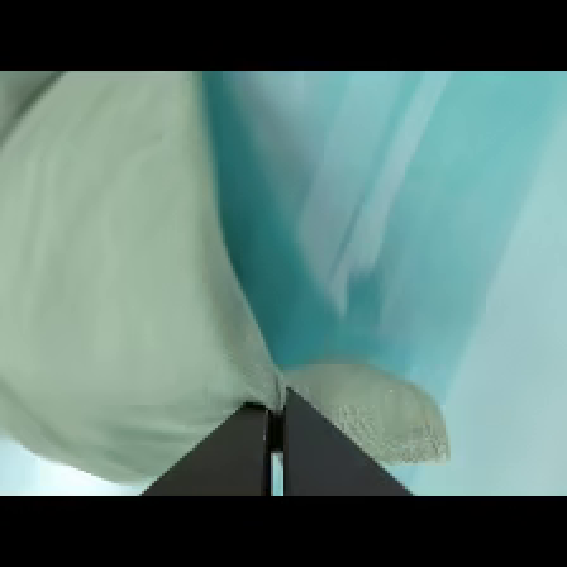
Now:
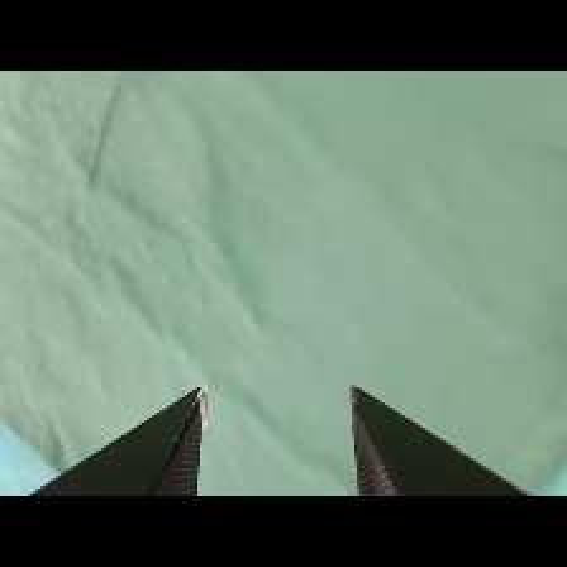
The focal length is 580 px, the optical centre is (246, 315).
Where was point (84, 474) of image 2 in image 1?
on the gripper
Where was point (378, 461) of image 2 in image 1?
on the gripper
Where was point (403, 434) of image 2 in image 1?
on the gripper
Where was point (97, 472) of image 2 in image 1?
on the gripper
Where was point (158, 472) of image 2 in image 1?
on the gripper
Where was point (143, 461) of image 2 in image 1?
on the gripper
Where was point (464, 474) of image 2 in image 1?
on the gripper
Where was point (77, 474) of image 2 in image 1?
on the gripper
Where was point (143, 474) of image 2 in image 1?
on the gripper
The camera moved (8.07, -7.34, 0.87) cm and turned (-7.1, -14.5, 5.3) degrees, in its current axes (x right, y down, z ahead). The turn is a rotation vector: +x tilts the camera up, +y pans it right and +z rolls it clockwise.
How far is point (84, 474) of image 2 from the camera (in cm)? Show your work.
Same point in image 1: it moves with the camera, so can't triangulate
Depth ≈ 11.3 cm
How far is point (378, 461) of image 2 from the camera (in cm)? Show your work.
Same point in image 1: it moves with the camera, so can't triangulate
Depth ≈ 13.5 cm
